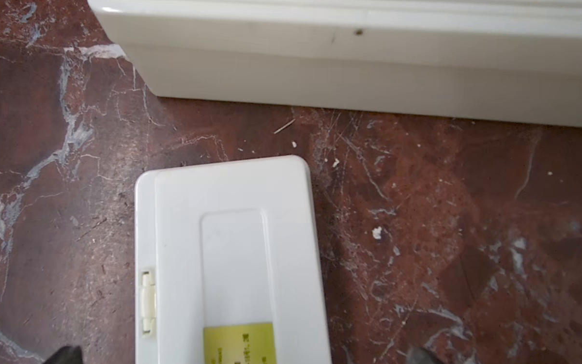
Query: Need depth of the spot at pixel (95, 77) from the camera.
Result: 19.3cm
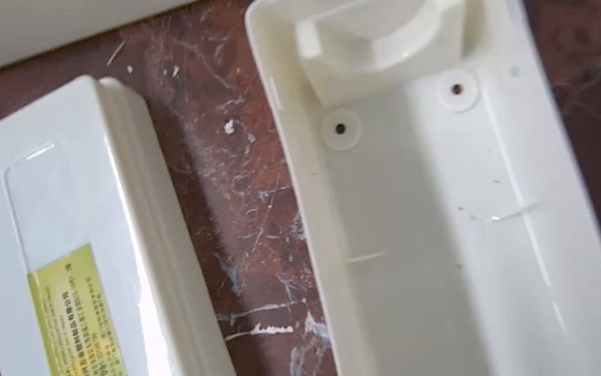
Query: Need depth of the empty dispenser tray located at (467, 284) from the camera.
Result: 19.5cm
